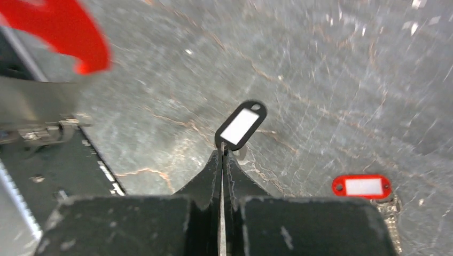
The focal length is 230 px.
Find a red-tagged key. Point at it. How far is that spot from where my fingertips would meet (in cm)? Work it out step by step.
Where the fingertips would meet: pixel (222, 154), depth ≈ 15.0 cm
Red-tagged key: pixel (363, 186), depth ≈ 20.9 cm
Ahead = object depth − fingertip depth = 20.9 − 15.0 = 5.9 cm
Right of the fingertips ≈ 12.7 cm
Down from the fingertips ≈ 3.6 cm
Distance = √(ahead² + right² + down²) = √(5.9² + 12.7² + 3.6²) = 14.5 cm
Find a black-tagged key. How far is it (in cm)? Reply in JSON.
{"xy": [240, 125], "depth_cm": 15.4}
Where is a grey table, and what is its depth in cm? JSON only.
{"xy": [320, 80], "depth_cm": 22.7}
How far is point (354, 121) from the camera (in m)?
0.218
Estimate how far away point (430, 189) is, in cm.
20.1
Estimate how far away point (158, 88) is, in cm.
26.3
